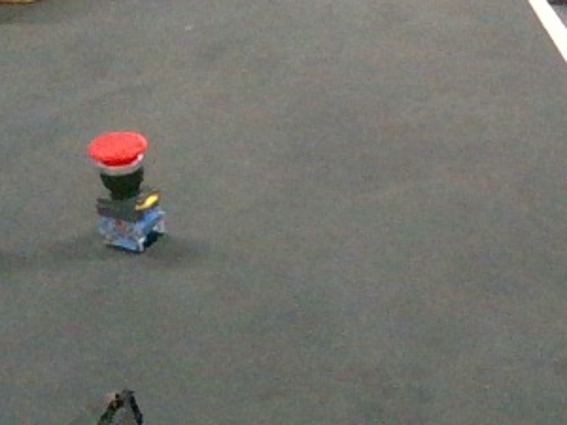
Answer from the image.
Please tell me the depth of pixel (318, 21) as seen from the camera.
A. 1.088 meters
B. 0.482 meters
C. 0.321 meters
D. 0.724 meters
A
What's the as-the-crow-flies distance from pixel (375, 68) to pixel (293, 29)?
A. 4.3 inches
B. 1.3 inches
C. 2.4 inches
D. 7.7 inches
D
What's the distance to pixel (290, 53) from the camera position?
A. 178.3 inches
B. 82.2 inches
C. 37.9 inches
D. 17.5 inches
C
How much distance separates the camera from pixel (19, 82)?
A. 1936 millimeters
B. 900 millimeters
B
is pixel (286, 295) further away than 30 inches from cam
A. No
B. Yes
A
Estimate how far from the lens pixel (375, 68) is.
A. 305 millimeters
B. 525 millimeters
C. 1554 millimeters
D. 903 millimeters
D
